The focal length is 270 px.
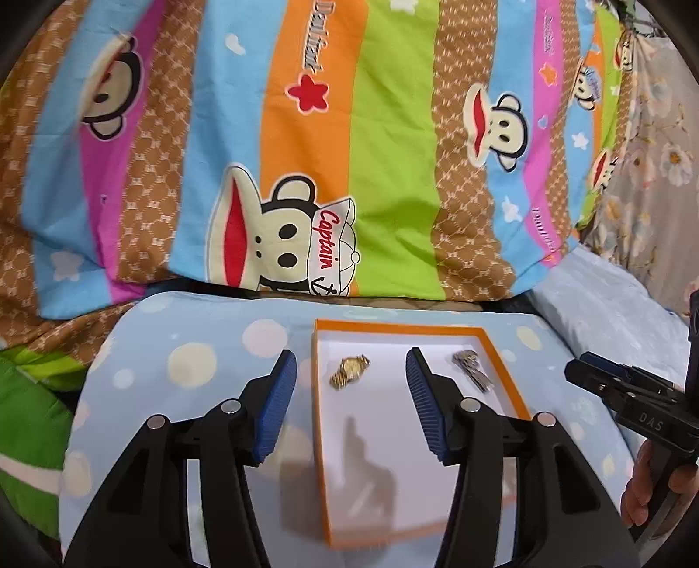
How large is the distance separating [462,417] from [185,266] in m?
0.353

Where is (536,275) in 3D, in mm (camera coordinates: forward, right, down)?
(432, 364, -18)

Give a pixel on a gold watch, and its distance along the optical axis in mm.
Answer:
[350,370], 241 mm

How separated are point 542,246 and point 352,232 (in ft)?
1.408

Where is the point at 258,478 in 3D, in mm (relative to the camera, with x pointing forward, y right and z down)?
(154, -68, 145)

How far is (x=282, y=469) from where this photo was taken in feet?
0.541

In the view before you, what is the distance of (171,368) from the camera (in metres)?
0.207

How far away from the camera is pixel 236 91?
0.843 ft

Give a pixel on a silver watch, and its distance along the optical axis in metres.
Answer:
[473,372], 0.271 metres

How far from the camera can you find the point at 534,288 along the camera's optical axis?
41.7 cm

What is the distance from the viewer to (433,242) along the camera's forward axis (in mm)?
424

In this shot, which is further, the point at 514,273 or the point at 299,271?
the point at 514,273

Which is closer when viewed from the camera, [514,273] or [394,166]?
[394,166]

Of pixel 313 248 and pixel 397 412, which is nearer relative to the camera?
pixel 397 412

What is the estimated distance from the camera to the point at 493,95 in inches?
15.92

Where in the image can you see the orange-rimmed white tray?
(320, 437)

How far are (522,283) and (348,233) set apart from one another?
1.073 feet

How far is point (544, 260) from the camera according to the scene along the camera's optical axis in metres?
0.469

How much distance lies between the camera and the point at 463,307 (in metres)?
0.430

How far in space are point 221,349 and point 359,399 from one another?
0.143 meters

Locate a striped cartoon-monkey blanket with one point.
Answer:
[350, 153]
